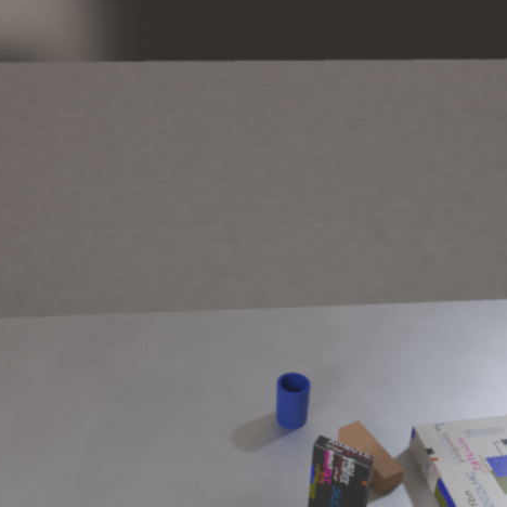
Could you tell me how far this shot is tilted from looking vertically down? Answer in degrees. 61
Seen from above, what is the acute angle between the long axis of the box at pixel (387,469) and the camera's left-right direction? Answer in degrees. 63
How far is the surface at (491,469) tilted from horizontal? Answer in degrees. 0
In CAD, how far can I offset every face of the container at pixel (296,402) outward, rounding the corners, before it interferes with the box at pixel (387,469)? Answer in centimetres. 3.3
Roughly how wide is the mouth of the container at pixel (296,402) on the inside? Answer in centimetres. 2.5
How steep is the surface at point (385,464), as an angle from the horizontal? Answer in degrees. 0
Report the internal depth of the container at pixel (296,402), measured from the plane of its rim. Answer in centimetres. 3.6
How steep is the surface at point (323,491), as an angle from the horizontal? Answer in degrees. 90
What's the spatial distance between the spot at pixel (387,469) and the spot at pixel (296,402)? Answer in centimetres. 9.5
